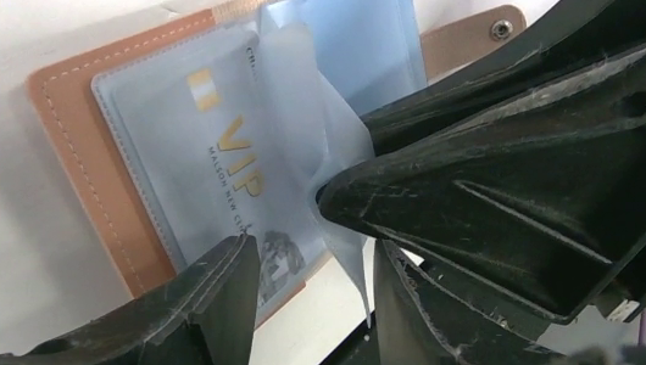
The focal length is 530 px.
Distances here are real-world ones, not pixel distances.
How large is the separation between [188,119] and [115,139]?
2.3 centimetres

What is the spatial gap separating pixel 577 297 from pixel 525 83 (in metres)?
0.064

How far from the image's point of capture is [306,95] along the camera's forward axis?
0.160m

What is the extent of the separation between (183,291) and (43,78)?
0.082 m

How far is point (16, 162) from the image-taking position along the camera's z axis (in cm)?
14.3

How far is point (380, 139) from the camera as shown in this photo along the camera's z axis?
16.2 cm

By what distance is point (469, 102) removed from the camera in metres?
0.158

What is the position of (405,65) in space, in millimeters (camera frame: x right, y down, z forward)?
(35, -50, 225)

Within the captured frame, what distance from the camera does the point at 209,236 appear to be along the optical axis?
0.583 feet

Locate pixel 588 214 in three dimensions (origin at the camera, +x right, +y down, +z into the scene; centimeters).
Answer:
(7.4, 0.9, 14.5)

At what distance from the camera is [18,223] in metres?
0.145

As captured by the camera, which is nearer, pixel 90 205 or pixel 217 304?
pixel 217 304

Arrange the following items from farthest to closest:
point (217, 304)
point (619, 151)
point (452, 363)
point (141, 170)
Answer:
point (141, 170), point (619, 151), point (217, 304), point (452, 363)

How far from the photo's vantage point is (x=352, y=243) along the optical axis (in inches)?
6.39

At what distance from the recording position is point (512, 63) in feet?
0.514

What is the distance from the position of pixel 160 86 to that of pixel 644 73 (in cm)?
13.2

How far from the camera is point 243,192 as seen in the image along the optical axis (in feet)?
0.602

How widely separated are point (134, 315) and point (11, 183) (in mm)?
79

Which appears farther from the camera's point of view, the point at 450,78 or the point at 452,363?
the point at 450,78

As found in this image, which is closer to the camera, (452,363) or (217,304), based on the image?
(452,363)

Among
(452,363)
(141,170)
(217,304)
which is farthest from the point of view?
(141,170)

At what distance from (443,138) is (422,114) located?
0.068ft

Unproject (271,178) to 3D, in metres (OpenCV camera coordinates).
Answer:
(-0.018, -0.001, 0.190)
